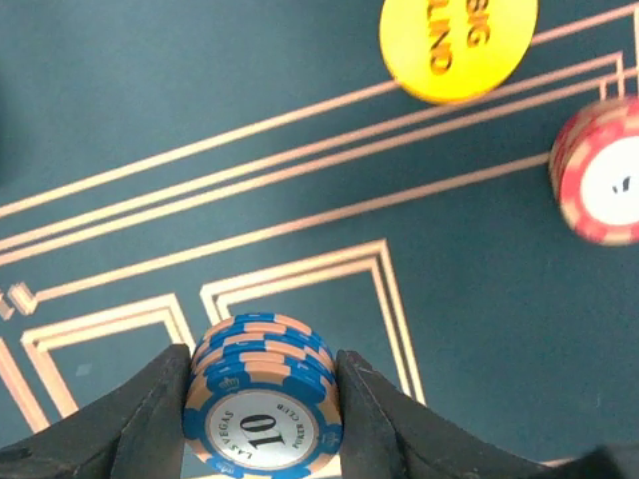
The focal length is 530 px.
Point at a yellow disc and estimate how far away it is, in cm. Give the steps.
Location: (458, 30)
Edges: (380, 38), (531, 38)
Size in pixels = 531 - 380 = 151 px
True size ≈ 4.8 cm
Depth = focal length × true size / size in pixels = 530 × 4.8 / 151 = 16.8 cm
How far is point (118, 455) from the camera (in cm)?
7.7
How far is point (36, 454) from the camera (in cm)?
7.2
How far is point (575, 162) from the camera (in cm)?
16.4
